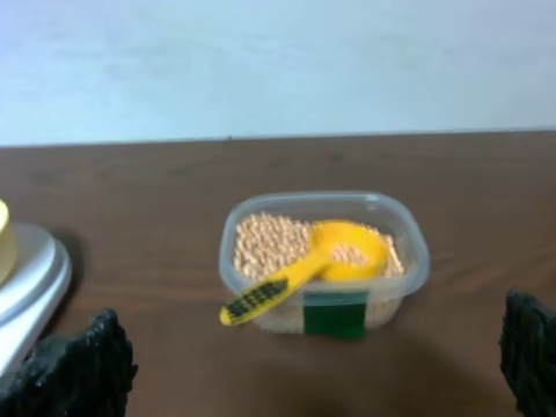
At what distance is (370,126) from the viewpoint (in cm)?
61.3

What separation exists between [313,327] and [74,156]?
1.587ft

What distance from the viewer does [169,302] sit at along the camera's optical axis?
346 millimetres

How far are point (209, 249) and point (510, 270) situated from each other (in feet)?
1.005

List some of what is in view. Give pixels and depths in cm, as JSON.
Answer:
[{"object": "yellow scoop", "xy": [308, 266], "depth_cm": 26.8}]

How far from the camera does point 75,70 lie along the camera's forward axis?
1.847 ft

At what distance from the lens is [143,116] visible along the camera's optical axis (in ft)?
1.976

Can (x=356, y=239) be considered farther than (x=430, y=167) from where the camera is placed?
No

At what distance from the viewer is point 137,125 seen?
61.1 centimetres

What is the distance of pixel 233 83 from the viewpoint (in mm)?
574

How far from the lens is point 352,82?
22.54 inches

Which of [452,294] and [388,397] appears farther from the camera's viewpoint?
[452,294]

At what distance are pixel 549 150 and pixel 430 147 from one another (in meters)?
0.188

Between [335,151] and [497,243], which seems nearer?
[497,243]

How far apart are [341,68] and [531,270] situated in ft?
1.233

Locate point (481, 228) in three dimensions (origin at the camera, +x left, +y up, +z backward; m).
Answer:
(-0.231, -0.023, -0.411)

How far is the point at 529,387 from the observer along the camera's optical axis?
75 mm

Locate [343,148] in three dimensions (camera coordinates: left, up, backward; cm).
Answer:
(-10.3, 9.3, -58.2)
